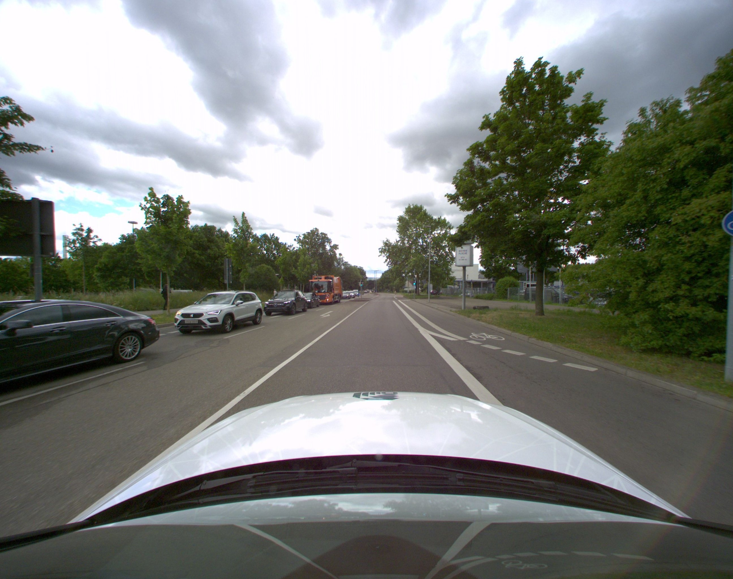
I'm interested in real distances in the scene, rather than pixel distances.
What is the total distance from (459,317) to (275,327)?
29.0 ft

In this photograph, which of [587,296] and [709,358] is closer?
[709,358]

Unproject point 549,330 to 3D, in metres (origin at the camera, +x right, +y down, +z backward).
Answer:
(5.35, 1.26, -8.24)

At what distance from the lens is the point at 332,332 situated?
977 cm

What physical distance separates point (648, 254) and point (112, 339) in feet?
36.7

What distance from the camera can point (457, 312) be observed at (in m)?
15.8

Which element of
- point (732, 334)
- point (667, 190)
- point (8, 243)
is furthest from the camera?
point (8, 243)

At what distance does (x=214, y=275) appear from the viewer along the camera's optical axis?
1525 inches

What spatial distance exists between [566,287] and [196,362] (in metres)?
8.78

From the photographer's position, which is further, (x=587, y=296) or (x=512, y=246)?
(x=512, y=246)

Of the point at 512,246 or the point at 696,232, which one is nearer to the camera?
the point at 696,232

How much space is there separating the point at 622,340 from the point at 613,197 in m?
3.39

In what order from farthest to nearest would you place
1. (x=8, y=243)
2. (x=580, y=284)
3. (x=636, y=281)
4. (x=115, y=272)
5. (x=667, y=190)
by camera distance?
1. (x=115, y=272)
2. (x=8, y=243)
3. (x=580, y=284)
4. (x=636, y=281)
5. (x=667, y=190)

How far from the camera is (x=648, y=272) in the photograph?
250 inches

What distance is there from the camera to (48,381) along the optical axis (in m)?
4.70

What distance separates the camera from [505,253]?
11326 millimetres

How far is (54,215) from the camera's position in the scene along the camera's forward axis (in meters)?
8.83

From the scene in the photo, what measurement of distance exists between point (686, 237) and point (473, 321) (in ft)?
27.1

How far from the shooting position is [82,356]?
17.1ft

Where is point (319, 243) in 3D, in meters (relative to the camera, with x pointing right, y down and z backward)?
(-13.46, -11.16, -70.56)

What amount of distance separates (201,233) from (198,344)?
30024 millimetres

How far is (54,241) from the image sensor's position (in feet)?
29.0

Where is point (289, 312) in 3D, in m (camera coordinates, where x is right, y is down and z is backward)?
(-5.35, 1.57, -17.93)
